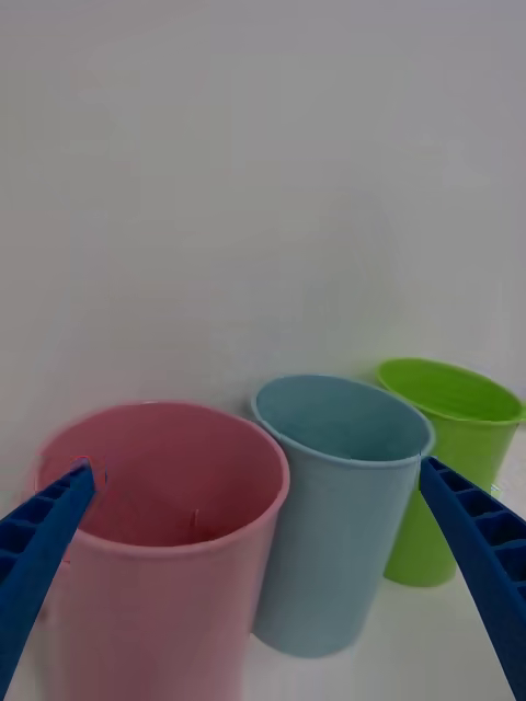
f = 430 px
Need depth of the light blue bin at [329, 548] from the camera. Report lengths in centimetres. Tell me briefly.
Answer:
Close to 35 centimetres.
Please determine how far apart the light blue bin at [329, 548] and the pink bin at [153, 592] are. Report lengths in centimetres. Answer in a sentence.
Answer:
I'd say 17 centimetres.
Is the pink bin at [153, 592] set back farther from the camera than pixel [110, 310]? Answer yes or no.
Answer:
No
